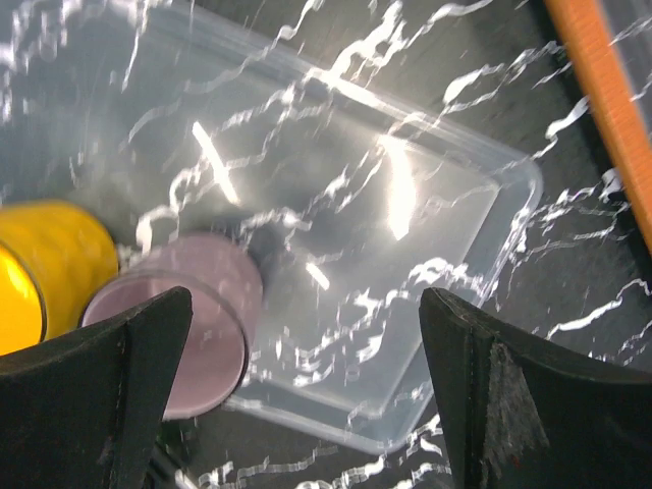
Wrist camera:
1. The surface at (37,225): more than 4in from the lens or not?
yes
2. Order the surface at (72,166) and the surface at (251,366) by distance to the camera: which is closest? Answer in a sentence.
The nearer one is the surface at (72,166).
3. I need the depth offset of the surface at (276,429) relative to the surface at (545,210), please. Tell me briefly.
by 2.1in
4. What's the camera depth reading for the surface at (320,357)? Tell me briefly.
12.2in or so.
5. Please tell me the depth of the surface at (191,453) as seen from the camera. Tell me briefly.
Depth: 13.2in.
